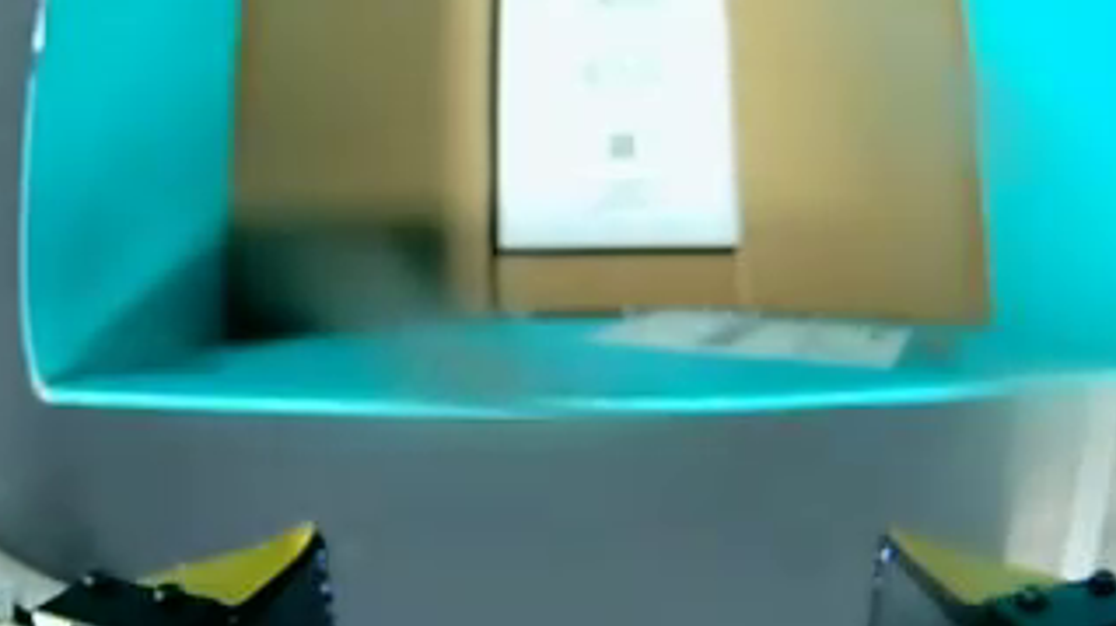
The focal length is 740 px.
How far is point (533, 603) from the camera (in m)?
0.348
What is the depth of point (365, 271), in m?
0.341
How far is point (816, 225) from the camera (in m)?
0.344
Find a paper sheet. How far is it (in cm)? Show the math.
Position in the image: (613, 89)
Opposite edges: (496, 91), (731, 83)
Span in pixels = √((731 - 496)² + (91 - 83)²) = 235 px
Physical span ≈ 11.2 cm
Depth = focal length · physical span / span in pixels = 740 · 11.2 / 235 = 35.3 cm
